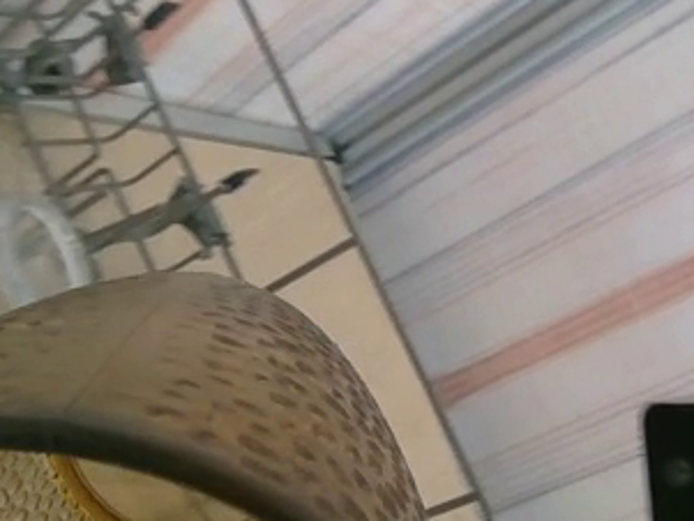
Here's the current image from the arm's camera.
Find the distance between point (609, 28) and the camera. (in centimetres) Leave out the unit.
75.2
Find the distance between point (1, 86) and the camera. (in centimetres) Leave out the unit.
53.7
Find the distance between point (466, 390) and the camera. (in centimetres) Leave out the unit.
83.0
